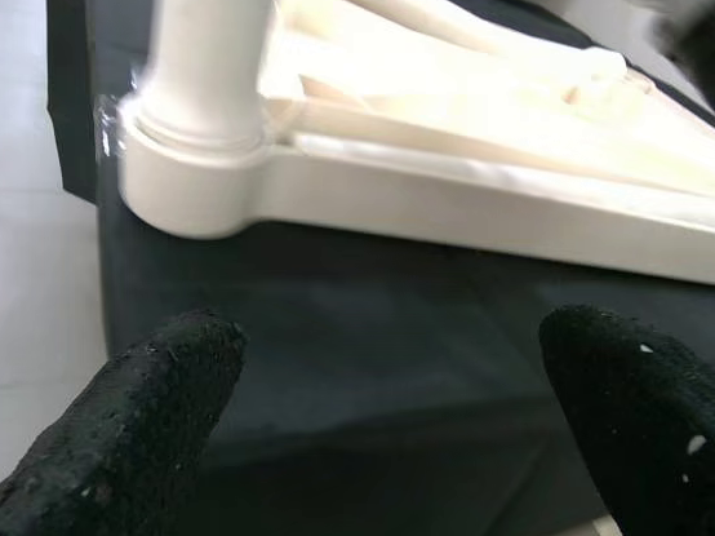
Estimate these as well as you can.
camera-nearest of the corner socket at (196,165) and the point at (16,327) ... The corner socket at (196,165)
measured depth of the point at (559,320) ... 9.9 centimeters
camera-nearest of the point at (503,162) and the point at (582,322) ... The point at (582,322)
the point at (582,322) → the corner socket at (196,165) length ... 17.0 centimeters
